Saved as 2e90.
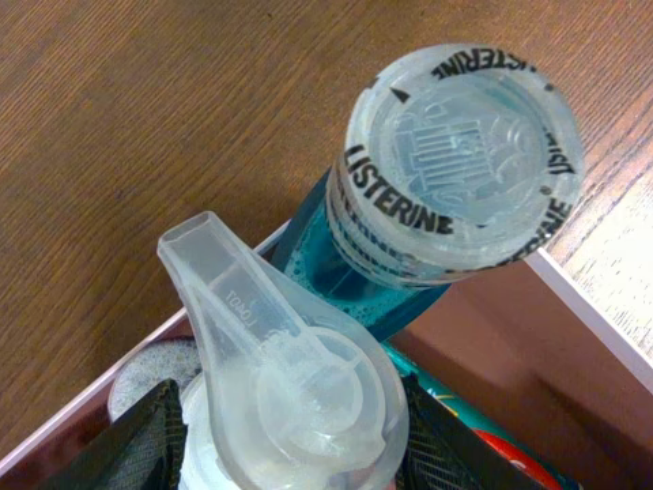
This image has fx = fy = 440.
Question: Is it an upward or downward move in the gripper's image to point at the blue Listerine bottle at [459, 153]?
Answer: up

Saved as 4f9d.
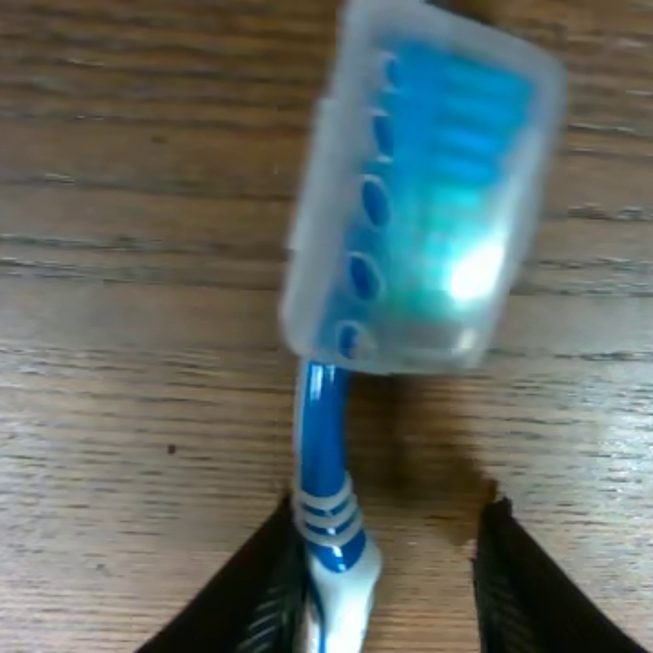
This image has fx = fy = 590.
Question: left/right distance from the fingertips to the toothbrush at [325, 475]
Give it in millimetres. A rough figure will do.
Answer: 9 mm left

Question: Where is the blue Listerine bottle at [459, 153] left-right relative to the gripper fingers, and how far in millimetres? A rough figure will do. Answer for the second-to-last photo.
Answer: 23 mm right

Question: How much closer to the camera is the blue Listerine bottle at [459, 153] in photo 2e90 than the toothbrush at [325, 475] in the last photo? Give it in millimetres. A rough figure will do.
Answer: 28 mm

